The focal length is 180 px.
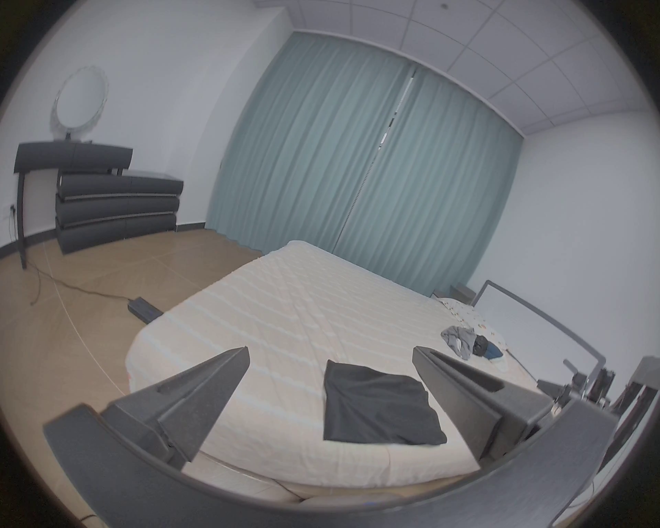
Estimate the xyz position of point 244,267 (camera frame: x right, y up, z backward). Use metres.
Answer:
(-0.352, -0.015, -0.708)

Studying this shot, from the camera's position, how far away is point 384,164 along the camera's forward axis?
64.62 inches

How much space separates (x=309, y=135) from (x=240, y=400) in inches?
82.69

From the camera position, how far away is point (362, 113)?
1505 millimetres

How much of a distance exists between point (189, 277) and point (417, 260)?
84.35 inches

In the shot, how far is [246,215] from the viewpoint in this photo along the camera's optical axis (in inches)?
75.00

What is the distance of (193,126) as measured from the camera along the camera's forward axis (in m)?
1.211

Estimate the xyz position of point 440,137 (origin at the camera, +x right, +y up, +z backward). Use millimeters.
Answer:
(1223, 1384, -1486)

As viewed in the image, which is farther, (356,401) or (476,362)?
(476,362)

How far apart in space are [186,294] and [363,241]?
1.635m

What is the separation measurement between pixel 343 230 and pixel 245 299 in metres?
1.474

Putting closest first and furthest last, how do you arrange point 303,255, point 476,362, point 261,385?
point 261,385
point 476,362
point 303,255

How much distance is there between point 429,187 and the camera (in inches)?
65.10

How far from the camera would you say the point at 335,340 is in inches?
21.32

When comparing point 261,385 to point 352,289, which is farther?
point 352,289

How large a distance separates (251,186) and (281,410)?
206.7 centimetres

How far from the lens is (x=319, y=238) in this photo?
1.902 m

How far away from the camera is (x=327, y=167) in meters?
1.707

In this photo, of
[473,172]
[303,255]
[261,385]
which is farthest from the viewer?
[473,172]

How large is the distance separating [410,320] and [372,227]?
1.138 m

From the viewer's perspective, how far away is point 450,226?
5.685 ft

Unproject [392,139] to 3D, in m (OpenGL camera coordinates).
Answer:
(0.668, 1.293, -1.556)
